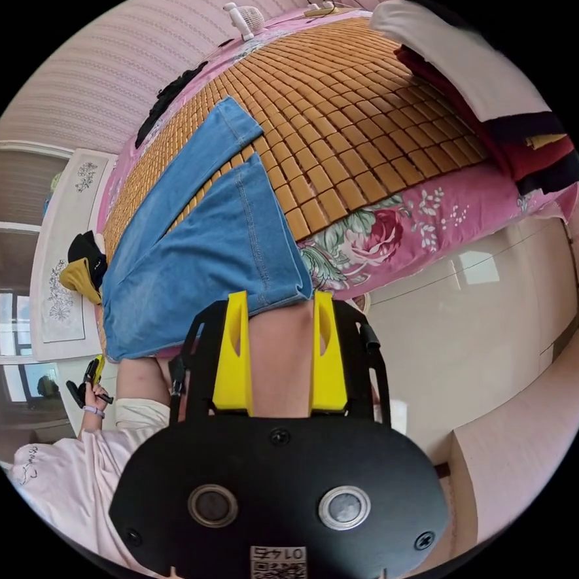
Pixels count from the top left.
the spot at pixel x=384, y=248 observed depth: 19.4 cm.
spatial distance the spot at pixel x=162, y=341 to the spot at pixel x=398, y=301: 77.6 cm.
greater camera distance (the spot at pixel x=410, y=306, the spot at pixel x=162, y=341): The spot at pixel x=410, y=306.
